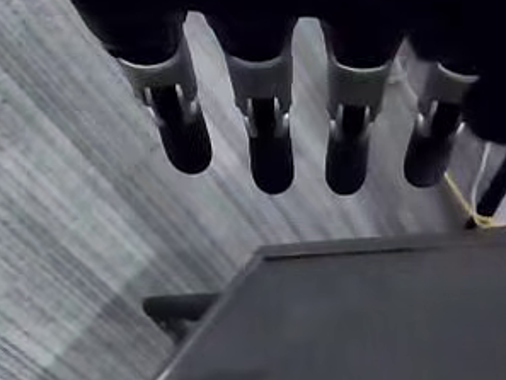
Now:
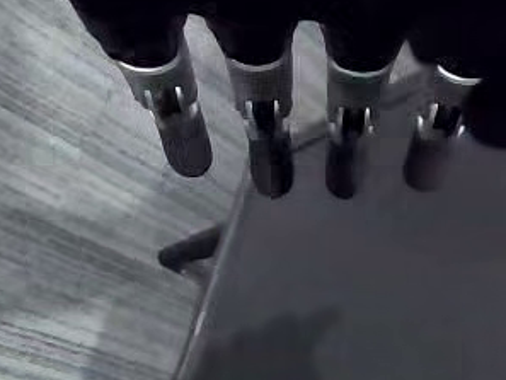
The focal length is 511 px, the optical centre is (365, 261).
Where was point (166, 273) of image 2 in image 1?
[144, 319]
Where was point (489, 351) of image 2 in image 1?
out of view
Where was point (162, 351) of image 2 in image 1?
out of view
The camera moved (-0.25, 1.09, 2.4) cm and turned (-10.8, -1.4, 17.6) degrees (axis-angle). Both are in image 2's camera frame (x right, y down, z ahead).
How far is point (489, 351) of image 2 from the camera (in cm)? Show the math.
Match in image 1: out of view, so can't triangulate
Depth ≈ 20.5 cm
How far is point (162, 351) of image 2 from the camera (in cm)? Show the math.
Match in image 1: out of view, so can't triangulate
Depth ≈ 62.9 cm
